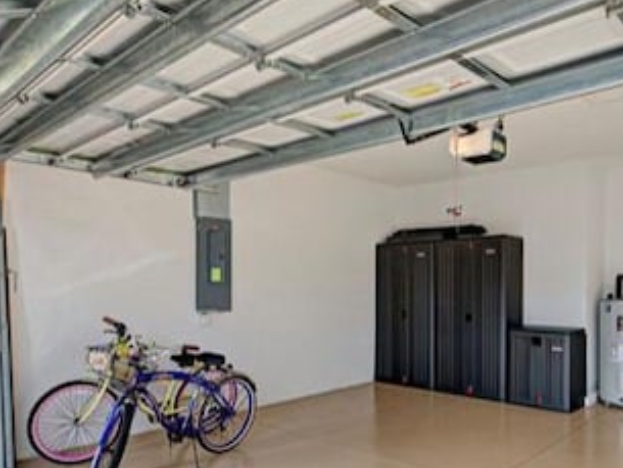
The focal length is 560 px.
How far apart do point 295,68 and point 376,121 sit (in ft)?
3.57

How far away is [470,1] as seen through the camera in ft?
7.33

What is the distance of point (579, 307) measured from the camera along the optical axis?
599 cm

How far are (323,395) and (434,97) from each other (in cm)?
432

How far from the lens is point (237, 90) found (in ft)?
10.8

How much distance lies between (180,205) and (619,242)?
15.9 ft

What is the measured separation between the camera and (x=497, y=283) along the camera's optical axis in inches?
246

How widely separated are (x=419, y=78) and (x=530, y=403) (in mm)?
4289

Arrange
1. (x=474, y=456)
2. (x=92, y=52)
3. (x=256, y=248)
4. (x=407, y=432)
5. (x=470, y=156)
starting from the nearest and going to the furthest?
1. (x=92, y=52)
2. (x=470, y=156)
3. (x=474, y=456)
4. (x=407, y=432)
5. (x=256, y=248)

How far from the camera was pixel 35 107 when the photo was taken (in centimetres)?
356

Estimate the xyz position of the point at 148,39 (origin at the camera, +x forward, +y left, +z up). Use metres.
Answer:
(2.57, 0.69, 0.82)

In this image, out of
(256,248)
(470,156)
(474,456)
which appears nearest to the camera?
(470,156)

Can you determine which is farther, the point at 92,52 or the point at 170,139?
the point at 170,139

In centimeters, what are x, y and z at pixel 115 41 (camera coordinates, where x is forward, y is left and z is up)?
(269, 87, 85)

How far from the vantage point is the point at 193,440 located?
15.1 ft

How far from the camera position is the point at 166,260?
215 inches

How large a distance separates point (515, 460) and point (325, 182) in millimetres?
3966

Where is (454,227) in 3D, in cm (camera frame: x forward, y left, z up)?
(692, -180, 6)

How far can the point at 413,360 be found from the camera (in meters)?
7.05

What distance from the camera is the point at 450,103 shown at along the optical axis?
3.34 m

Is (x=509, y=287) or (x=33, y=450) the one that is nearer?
(x=33, y=450)

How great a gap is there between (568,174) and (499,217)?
93cm
